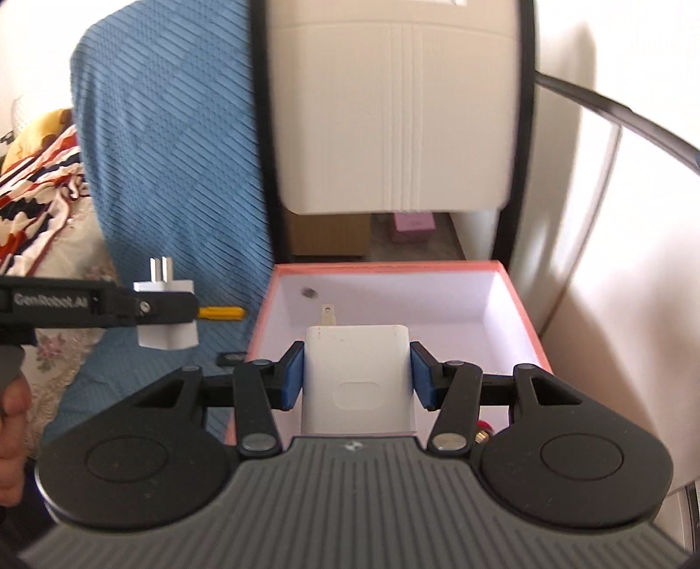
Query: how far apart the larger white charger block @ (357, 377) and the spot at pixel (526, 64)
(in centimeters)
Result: 33.7 centimeters
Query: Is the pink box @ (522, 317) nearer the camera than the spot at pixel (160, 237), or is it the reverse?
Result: the pink box @ (522, 317)
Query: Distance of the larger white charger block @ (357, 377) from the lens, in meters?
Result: 0.112 meters
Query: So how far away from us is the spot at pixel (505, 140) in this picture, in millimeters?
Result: 300 millimeters
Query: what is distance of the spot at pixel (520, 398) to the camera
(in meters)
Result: 0.069 meters
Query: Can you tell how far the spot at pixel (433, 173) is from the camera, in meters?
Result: 0.326 meters
